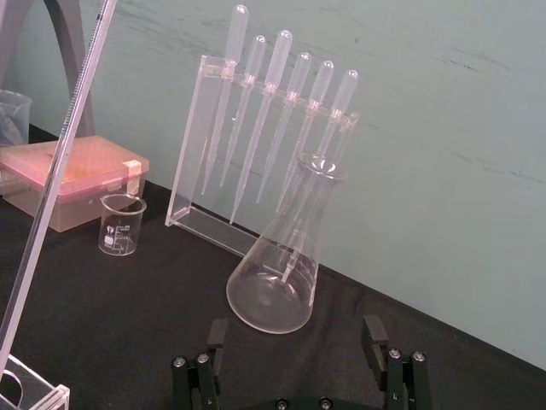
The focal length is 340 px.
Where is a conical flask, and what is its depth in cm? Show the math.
Location: (270, 290)
Endpoints: (252, 327), (340, 173)
Size in pixels = sqrt((340 - 252)**2 + (327 - 173)**2) = 177 px
Physical size ~ 15.4 cm
Depth = focal length * physical size / size in pixels = 340 * 15.4 / 177 = 29.6 cm
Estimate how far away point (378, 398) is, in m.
0.277
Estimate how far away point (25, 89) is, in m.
0.835
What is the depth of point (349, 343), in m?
0.321
